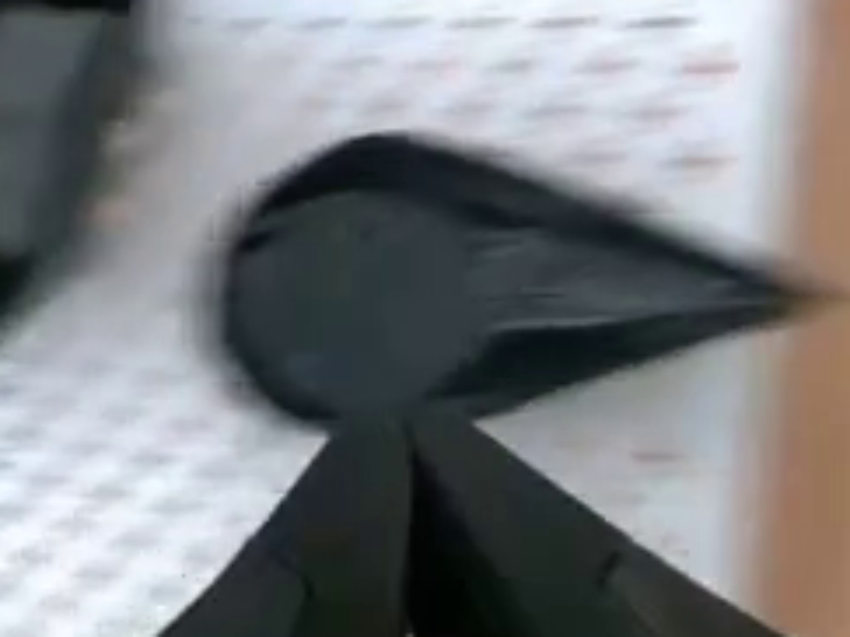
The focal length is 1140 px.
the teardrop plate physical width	3.7 cm.
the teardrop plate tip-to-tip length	7.7 cm.
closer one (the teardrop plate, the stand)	The teardrop plate.
